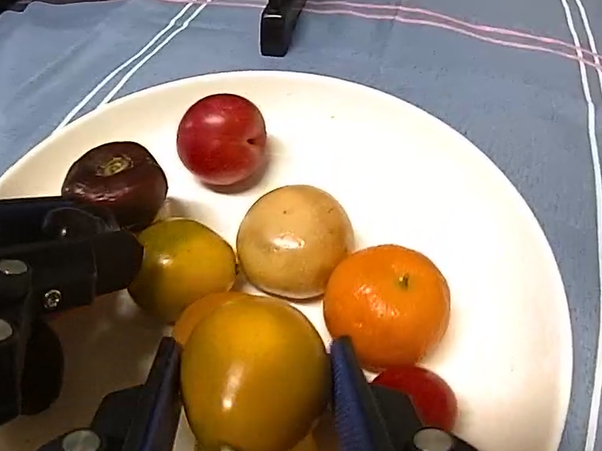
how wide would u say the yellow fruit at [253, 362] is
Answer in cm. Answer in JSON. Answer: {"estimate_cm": 3.7}
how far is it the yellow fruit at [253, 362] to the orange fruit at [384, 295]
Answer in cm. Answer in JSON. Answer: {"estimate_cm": 6.5}
